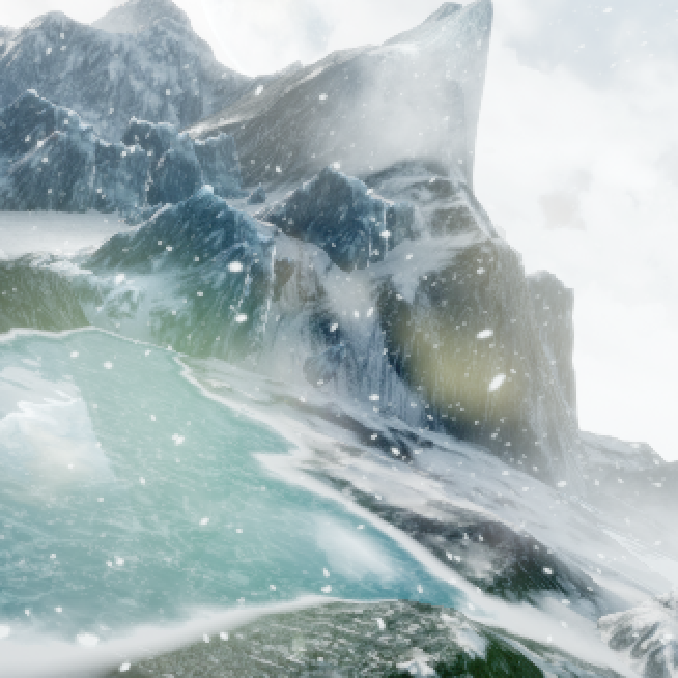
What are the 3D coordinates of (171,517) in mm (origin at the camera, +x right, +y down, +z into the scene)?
(-2293, 2481, 9227)

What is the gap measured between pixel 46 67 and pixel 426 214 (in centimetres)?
5574

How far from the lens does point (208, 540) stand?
895 centimetres

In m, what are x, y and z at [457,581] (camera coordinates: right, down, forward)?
(1.98, 4.04, 10.68)

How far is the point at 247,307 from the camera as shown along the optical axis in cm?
2653

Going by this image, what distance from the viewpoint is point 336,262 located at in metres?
33.0

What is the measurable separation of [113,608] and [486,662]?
3.57 m

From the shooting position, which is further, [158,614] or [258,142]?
[258,142]

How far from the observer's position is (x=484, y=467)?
24.3m

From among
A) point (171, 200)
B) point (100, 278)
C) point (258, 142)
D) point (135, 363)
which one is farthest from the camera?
point (258, 142)

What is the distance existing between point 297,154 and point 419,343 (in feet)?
73.4

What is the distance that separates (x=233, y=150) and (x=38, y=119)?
13.2 m

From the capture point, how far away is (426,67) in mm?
55062

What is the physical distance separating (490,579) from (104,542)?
644 centimetres

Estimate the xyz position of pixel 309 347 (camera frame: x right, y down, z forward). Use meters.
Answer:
(-1.13, 0.40, 27.94)

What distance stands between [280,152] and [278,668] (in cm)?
4550

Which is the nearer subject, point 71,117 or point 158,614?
point 158,614

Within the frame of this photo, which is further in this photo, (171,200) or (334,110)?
(334,110)

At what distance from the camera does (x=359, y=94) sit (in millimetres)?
51668

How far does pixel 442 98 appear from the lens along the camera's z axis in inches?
2028

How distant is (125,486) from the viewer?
31.8ft

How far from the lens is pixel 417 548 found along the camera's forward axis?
11.6m

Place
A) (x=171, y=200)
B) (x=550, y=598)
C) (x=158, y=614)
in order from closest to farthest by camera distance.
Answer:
(x=158, y=614)
(x=550, y=598)
(x=171, y=200)
